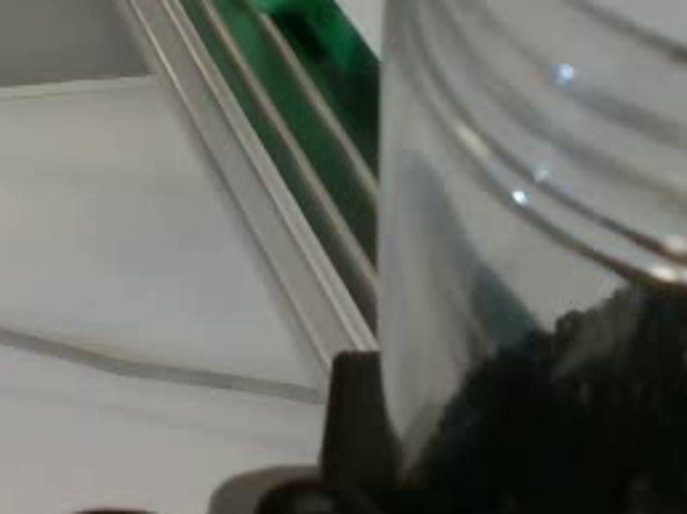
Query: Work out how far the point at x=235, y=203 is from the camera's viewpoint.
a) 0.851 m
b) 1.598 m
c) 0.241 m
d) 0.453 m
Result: a)
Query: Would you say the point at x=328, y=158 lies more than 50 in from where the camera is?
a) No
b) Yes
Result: a)
